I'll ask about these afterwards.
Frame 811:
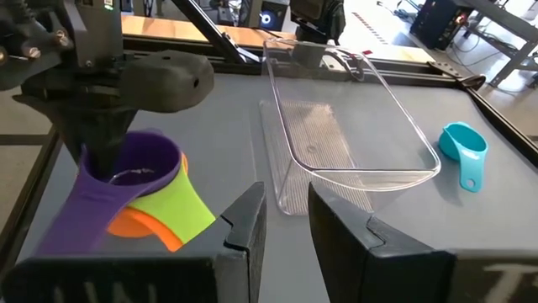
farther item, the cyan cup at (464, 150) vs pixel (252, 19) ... Pixel (252, 19)
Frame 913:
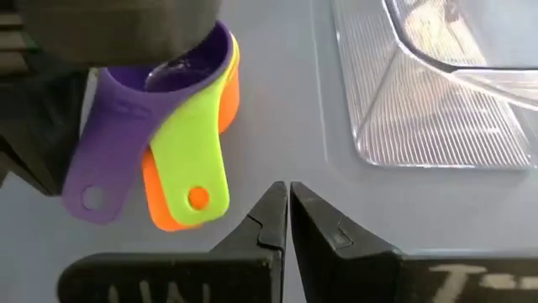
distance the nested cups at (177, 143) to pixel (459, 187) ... 17.4 cm
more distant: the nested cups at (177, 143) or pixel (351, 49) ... Pixel (351, 49)
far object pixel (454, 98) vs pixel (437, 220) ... Pixel (454, 98)
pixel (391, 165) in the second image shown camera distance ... 18.2 cm
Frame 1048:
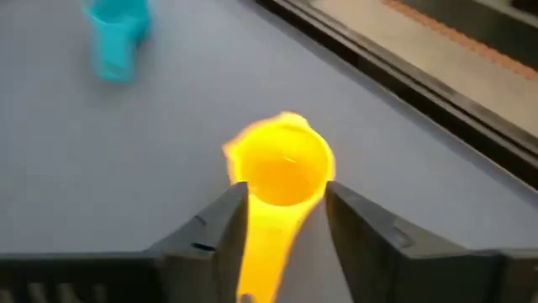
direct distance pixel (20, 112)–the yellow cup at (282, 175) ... 27.0 cm
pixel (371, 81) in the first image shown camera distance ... 38.9 cm
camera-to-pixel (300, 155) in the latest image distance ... 21.2 cm
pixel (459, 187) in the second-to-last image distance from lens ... 17.4 cm
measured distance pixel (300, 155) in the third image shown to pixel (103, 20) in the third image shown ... 28.8 cm
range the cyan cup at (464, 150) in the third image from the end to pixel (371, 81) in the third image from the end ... 17.5 cm
